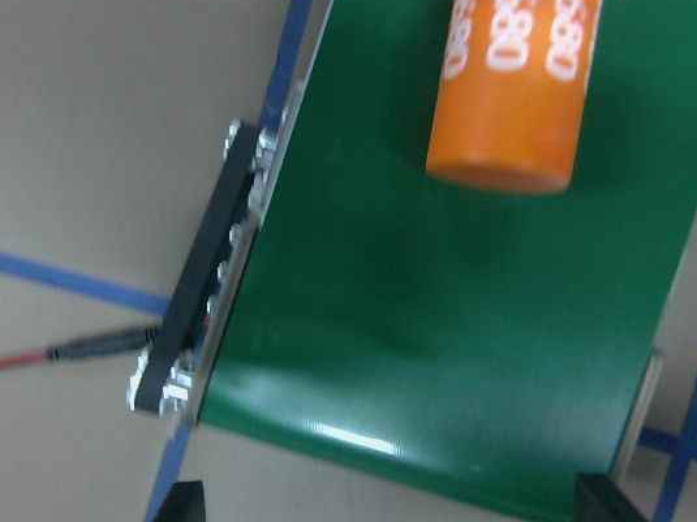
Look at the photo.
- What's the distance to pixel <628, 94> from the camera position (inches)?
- 8.4 inches
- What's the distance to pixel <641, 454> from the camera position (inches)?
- 11.7 inches
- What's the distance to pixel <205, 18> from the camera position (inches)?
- 11.0 inches
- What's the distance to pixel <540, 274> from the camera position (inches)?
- 8.5 inches
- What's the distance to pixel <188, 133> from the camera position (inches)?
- 11.0 inches
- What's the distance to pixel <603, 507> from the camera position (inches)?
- 5.0 inches
